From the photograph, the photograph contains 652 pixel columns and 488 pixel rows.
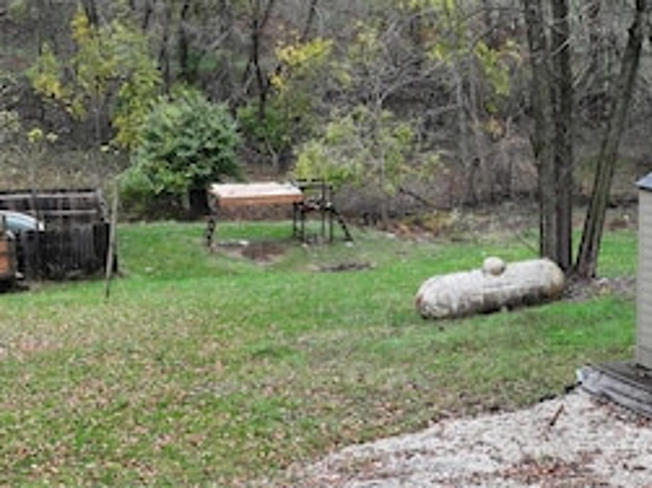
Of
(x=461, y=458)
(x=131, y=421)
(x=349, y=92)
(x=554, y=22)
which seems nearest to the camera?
(x=461, y=458)

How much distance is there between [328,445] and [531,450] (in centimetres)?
220

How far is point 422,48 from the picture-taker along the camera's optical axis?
39.6 meters

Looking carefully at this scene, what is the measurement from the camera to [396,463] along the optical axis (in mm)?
12381

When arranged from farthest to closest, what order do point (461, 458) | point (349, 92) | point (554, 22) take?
point (349, 92) > point (554, 22) > point (461, 458)

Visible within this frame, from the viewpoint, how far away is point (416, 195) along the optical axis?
1454 inches

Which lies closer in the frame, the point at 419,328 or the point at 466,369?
the point at 466,369

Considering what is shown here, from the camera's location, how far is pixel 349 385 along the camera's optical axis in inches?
611

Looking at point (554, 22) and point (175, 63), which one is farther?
point (175, 63)

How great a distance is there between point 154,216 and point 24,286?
897 centimetres

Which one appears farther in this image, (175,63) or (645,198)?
(175,63)

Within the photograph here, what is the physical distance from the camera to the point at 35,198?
99.5ft

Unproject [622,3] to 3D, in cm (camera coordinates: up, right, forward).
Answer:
(565, 699, 3033)

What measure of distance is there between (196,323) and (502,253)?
33.4 ft

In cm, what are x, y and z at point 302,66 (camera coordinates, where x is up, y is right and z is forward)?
(538, -68, 3951)

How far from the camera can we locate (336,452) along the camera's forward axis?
13.0 meters

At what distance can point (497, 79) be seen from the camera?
127ft

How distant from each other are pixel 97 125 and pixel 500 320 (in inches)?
1032

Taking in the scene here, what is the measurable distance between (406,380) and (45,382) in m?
4.71

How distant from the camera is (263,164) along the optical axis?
4121 cm

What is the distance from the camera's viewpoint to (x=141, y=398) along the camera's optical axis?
51.2 ft

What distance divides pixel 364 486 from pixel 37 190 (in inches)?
863

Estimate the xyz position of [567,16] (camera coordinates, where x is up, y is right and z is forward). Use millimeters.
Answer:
(3303, 3527, 18772)
